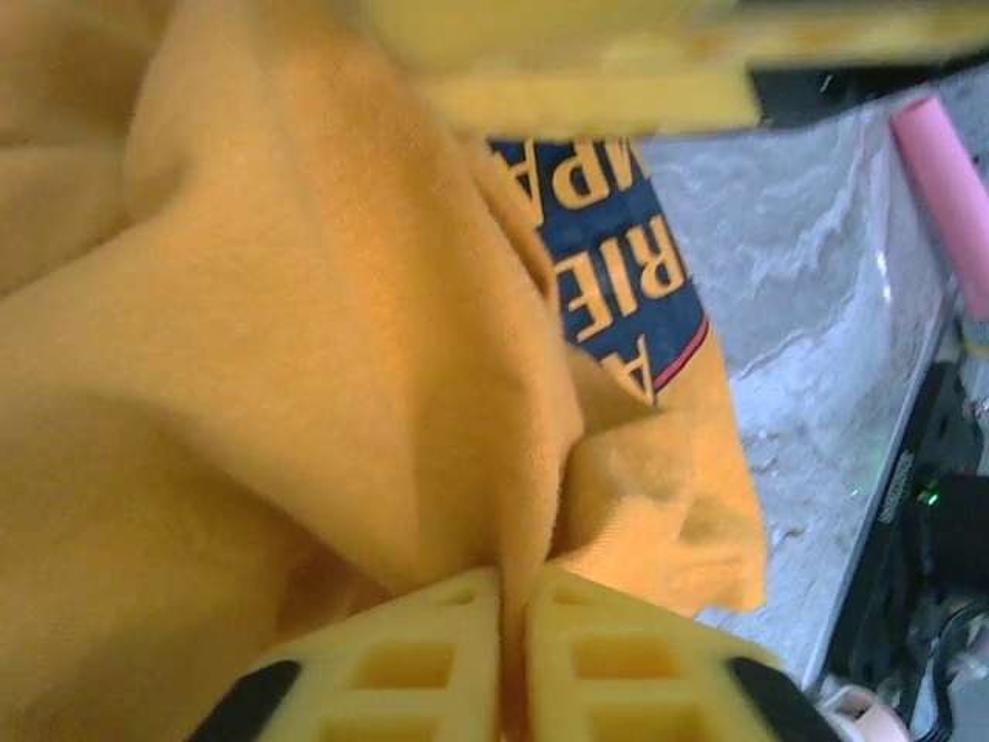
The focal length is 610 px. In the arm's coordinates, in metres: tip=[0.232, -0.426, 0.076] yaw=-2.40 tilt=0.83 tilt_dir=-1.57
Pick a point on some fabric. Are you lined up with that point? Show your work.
Fabric: at (297, 393)
Spot straight below the gripper: (364, 552)
Gap right in the image ~ -0.026 m
Gap up in the image ~ 0.032 m
Image right, in the arm's axes = (cos(yaw), sin(yaw)) = (cos(-2.40), sin(-2.40)) = (-0.737, -0.675)
Image up, in the arm's axes = (-sin(yaw), cos(yaw)) = (0.675, -0.737)
Move = gap right * image right + gap up * image up = -0.026 * (-0.737, -0.675) + 0.032 * (0.675, -0.737) = (0.041, -0.006) m
Target = tip + move = (0.232, -0.426) + (0.041, -0.006) = (0.273, -0.432) m
Distance to move = sqrt(0.041**2 + (-0.006)**2) = 0.041 m
Lined up (within 0.02 m)? 0.041 >= 0.02, so no
